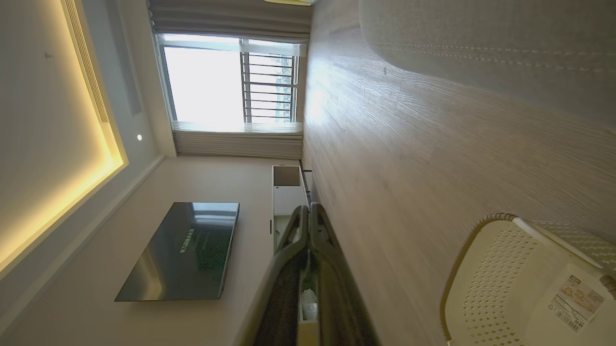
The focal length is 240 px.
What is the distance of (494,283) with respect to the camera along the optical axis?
41.6cm

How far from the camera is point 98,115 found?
2.636 metres

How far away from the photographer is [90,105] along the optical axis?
8.488ft

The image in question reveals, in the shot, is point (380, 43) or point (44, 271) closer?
point (380, 43)

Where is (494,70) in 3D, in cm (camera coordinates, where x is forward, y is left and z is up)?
(19.5, -15.8, 8.6)

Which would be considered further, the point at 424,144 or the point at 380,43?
the point at 424,144

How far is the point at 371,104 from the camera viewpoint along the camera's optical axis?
3.797 feet

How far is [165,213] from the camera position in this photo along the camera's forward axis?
243.6 cm

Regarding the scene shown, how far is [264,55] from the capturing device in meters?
3.248

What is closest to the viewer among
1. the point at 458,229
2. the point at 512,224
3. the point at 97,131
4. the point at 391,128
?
the point at 512,224

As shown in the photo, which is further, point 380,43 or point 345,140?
point 345,140

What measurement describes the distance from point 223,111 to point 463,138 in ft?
11.277

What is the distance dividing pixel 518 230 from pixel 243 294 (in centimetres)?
175.6

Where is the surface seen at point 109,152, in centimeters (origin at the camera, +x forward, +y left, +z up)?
(282.9, 239.8, 24.2)

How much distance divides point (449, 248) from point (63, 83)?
347.8 centimetres

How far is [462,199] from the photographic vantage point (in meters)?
0.605

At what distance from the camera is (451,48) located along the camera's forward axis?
8.52 inches

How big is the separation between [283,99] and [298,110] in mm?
275

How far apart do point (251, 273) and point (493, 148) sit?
1811 mm

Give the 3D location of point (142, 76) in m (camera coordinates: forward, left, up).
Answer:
(3.006, 2.116, 1.241)

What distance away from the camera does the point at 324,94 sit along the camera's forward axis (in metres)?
2.209

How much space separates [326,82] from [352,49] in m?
0.685

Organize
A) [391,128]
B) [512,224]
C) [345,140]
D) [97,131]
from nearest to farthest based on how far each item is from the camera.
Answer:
[512,224]
[391,128]
[345,140]
[97,131]
